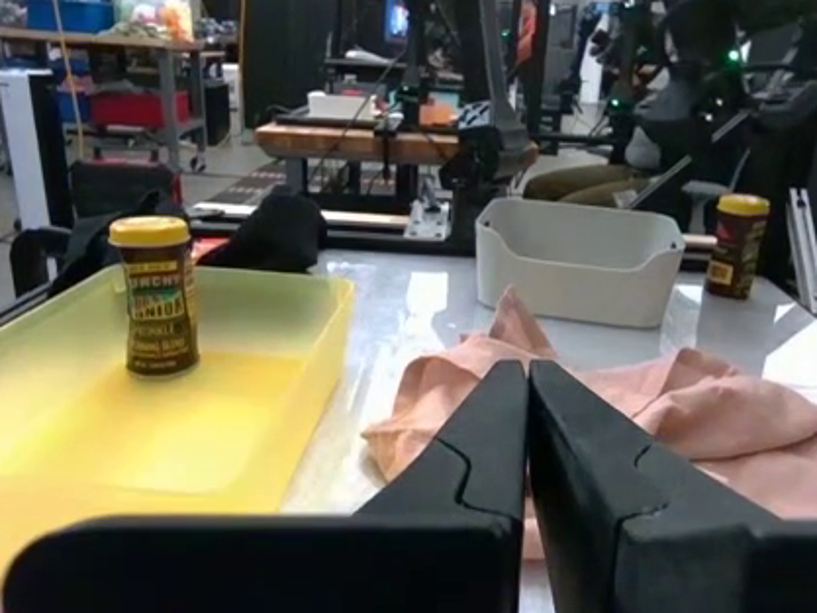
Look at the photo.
Which way, and how far, should the hand shift sideways to be centered on the yellow tray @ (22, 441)? Give it in meters. Answer: left 0.280
Figure out the three-component gripper-frame offset to the pink cloth @ (763, 439). Give it in meters. Answer: right 0.178; down 0.181; forward 0.256
The yellow-lidded spice jar @ (147, 237), relative to the gripper: left side or right side? Answer: left
How much more forward travel do the fingers need to be level with the yellow tray? Give it in meters. Number only. Answer: 0.223
